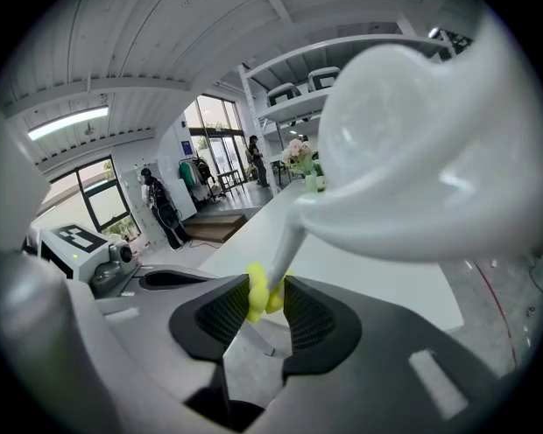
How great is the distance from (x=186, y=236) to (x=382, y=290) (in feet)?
9.950

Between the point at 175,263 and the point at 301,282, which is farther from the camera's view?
the point at 175,263

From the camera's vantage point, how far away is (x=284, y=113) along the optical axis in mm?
1058

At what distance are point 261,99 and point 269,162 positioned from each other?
21.698 ft

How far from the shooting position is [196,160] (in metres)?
3.359

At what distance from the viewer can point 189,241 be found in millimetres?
2431

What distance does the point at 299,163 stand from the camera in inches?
23.36

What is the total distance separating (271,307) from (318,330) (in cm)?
5.2

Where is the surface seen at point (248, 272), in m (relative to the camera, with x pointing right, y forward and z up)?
(-0.021, 0.112, -0.050)

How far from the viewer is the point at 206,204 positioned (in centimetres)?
375.6

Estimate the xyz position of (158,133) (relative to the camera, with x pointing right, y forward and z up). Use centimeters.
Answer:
(-292.8, 238.2, 215.1)

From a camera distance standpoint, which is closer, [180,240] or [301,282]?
[301,282]

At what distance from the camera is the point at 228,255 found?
403 millimetres

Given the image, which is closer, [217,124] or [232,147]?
[217,124]

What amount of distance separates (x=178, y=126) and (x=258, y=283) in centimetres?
483.0

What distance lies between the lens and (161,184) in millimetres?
2038

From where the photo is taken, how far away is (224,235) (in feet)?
6.785

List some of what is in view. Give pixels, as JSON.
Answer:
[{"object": "brush", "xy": [400, 161]}]
